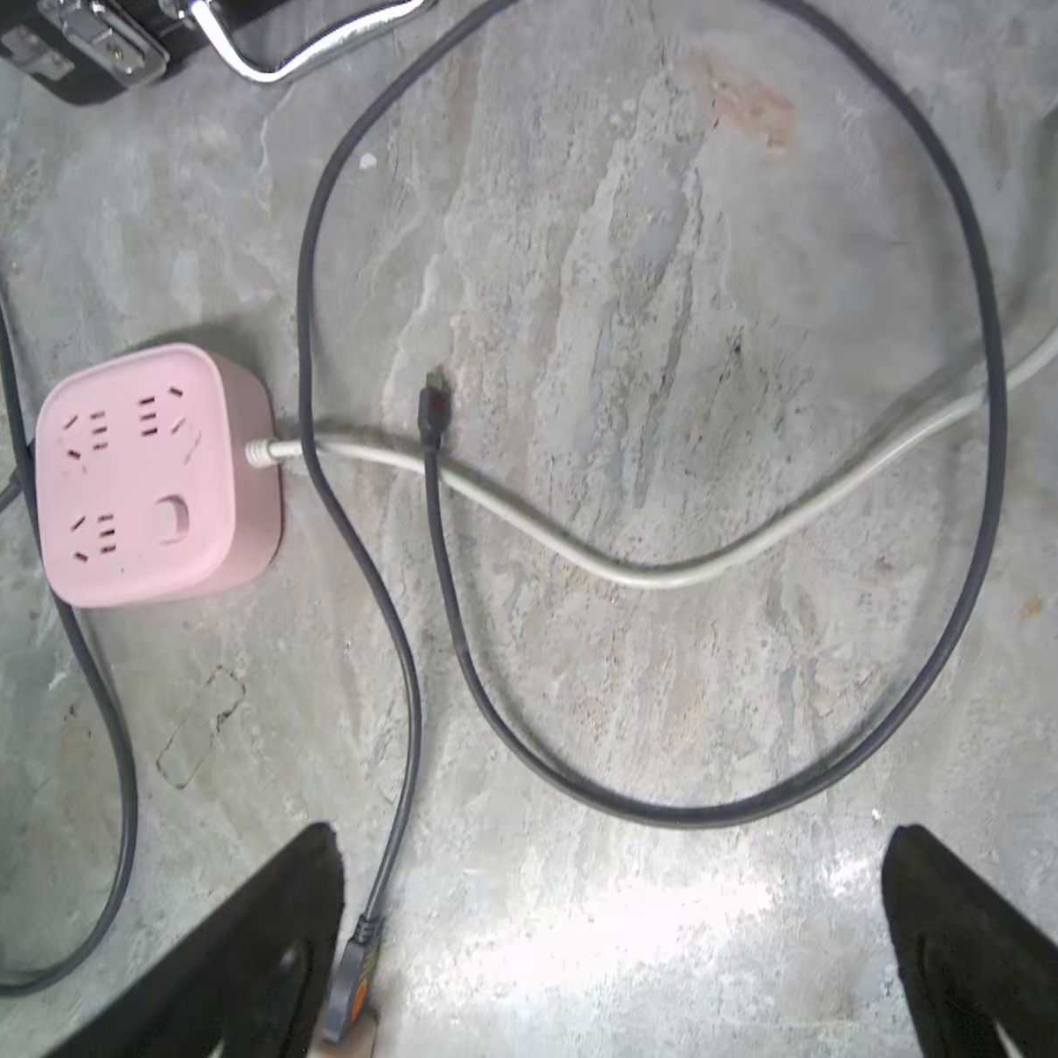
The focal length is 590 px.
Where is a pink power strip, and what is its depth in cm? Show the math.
Location: (158, 509)
Edges: (140, 351), (171, 599)
Size in pixels = √((171 - 140)² + (599 - 351)²) = 250 px
Real size ≈ 10.1 cm
Depth = focal length · real size / size in pixels = 590 · 10.1 / 250 = 23.8 cm
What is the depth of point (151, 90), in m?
0.31
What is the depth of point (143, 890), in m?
0.27
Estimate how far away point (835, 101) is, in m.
0.24
